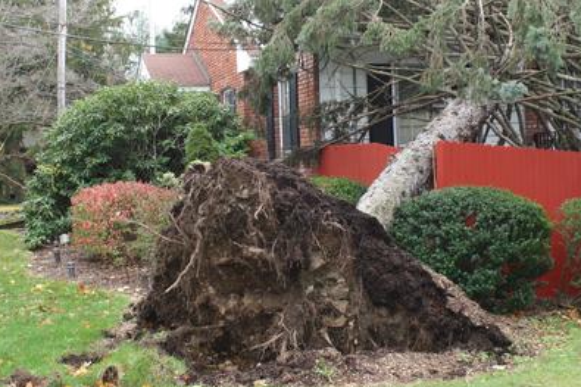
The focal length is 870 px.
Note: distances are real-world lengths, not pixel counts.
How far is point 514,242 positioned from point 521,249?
0.38 feet

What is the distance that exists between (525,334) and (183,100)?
360 inches

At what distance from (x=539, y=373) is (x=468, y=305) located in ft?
4.20

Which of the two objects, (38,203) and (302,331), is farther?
(38,203)

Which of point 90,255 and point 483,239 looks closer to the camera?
point 483,239

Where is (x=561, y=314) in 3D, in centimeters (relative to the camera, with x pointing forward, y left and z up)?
(1032, -319, -142)

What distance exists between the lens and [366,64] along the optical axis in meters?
14.7

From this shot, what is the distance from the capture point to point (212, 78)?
889 inches

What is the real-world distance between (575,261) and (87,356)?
6122 millimetres

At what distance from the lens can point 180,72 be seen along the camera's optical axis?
24286 mm

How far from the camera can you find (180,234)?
320 inches

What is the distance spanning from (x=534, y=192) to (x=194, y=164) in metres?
5.43

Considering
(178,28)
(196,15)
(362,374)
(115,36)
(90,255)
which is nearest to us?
(362,374)

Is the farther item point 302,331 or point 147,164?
point 147,164

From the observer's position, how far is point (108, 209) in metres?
12.6

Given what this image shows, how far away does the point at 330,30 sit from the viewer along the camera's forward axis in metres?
10.6

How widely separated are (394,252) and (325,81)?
22.7ft

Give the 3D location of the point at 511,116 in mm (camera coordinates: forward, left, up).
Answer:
(14959, -3812, 1320)

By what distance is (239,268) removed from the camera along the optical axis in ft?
25.5

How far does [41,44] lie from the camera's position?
2632 cm

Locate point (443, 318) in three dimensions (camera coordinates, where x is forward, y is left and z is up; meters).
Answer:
(8.18, -1.43, -1.16)

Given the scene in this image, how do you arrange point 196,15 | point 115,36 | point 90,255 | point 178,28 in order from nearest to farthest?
point 90,255, point 196,15, point 115,36, point 178,28

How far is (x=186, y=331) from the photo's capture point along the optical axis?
784cm
